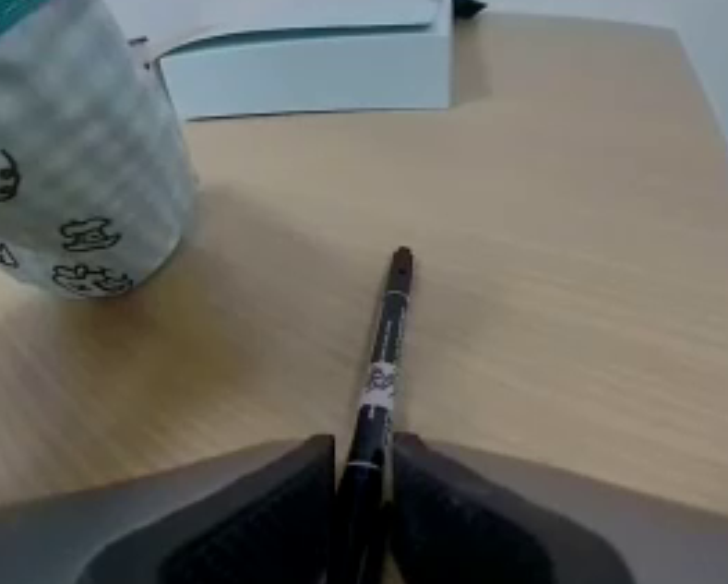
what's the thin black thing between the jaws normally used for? Writing or drawing
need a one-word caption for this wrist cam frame Tabletop
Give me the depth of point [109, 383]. Approximately 14.9 cm.
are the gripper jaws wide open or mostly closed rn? The jaws are mostly closed, with just a narrow gap between them.
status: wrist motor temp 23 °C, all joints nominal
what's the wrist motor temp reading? 23 °C
